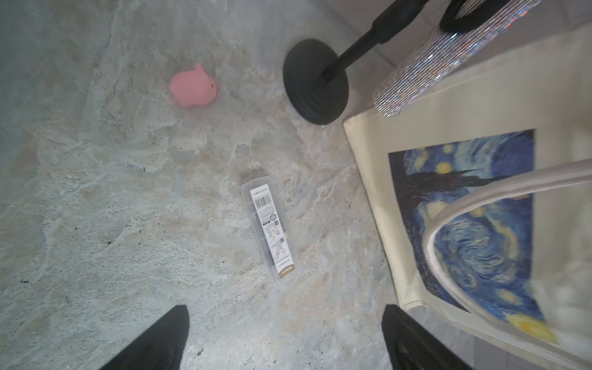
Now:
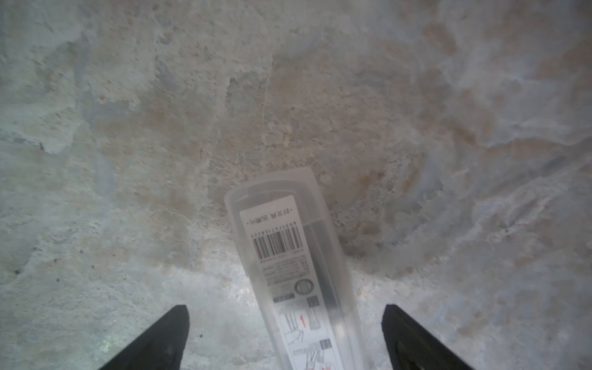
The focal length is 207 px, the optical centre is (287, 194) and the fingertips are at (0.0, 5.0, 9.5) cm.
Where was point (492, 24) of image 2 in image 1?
[310, 136]
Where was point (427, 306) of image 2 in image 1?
[311, 228]
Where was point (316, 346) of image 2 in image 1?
[279, 242]
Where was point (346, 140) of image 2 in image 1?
[277, 168]
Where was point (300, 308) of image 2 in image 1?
[272, 226]
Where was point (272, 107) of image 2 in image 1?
[252, 156]
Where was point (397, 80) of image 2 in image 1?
[290, 150]
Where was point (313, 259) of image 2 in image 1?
[275, 206]
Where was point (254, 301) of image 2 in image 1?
[248, 237]
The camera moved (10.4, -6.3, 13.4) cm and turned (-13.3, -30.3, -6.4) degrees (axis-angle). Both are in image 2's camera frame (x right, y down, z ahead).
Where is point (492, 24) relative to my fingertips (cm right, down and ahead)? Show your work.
Match in image 1: (310, 136)
Lens distortion: small, but non-square pixels can throw off triangulation
Depth by eye ≈ 8.5 cm
Right of the camera ≈ 8.4 cm
Down from the camera ≈ -6.5 cm
From the fingertips = (right, down, depth) − fingertips = (8.4, -6.5, 8.5) − (0.0, 5.0, 9.5) = (8.4, -11.5, -1.0) cm
If I closed now, would that point be between the fingertips? no
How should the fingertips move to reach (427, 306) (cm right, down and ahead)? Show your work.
Match in image 1: (311, 228)
Lens distortion: small
Without the rotation = (311, 228) rotated by (13.3, 30.3, 6.4) degrees = (439, 191)
Shift in y = 191 − 306 = -115 px
Pixels from centre = 191 − 194 = -3 px
Depth = (focal length × move down − pixels from centre × move ahead) / shift = (207 × (-6.3) − (-3) × 13.4) / (-115) = (-1304.1 − (-40.2)) / (-115) = -1263.9 / (-115) = 11.0 cm
Right of the camera ≈ 7.5 cm
Down from the camera ≈ 5.6 cm
From the fingertips = (right, down, depth) − fingertips = (7.5, 5.6, 11.0) − (0.0, 5.0, 9.5) = (7.5, 0.6, 1.5) cm
If I closed now, would that point be between the fingertips? no
